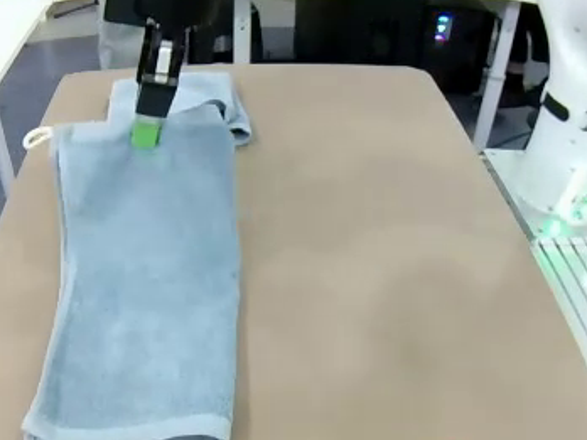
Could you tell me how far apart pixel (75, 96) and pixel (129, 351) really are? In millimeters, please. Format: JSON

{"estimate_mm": 519}

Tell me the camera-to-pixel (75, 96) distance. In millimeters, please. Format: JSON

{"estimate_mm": 886}

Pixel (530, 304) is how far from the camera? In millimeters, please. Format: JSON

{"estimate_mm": 589}

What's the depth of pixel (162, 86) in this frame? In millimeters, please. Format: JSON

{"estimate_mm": 467}

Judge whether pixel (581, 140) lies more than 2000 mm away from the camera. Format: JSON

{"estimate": false}

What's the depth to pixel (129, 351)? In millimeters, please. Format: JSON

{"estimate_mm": 512}

